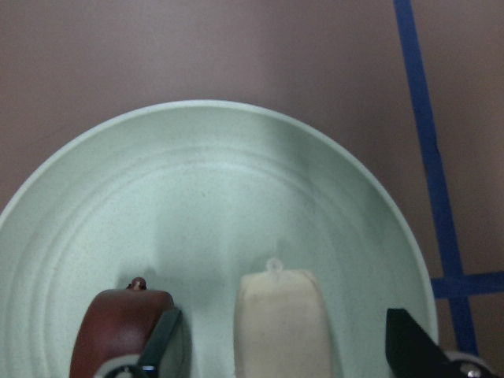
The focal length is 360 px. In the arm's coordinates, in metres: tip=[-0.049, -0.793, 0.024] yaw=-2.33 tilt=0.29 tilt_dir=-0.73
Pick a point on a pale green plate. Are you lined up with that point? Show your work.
Pale green plate: pixel (179, 194)
Where the gripper would land: (281, 317)
Gap right in the picture ≈ -0.050 m
Gap up in the picture ≈ 0.059 m
Picture right, in the arm's axes = (cos(yaw), sin(yaw)) = (cos(-2.33), sin(-2.33)) = (-0.688, -0.725)
Picture up, in the arm's axes = (-sin(yaw), cos(yaw)) = (0.725, -0.688)
Move = gap right × picture right + gap up × picture up = -0.050 × (-0.688, -0.725) + 0.059 × (0.725, -0.688) = (0.077, -0.004) m
Goal = tip + move = (-0.049, -0.793) + (0.077, -0.004) = (0.028, -0.797) m
Length of the move = √(0.077² + (-0.004)²) = 0.077 m
Lined up (within 0.02 m)? 0.077 ≥ 0.02, so no
